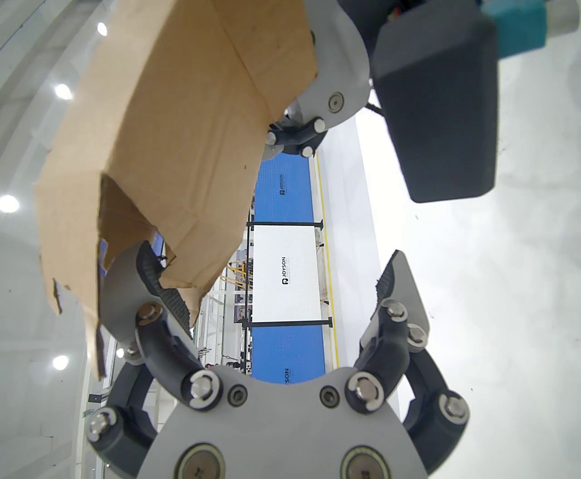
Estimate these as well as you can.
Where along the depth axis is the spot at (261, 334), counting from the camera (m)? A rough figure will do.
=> 2.76
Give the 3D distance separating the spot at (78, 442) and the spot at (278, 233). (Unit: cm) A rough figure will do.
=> 536
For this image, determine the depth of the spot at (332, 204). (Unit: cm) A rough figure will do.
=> 283
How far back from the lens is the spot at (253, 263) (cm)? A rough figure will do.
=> 307
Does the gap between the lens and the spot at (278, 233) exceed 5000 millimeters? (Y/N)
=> N.
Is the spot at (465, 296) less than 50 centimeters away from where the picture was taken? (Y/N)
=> Y.
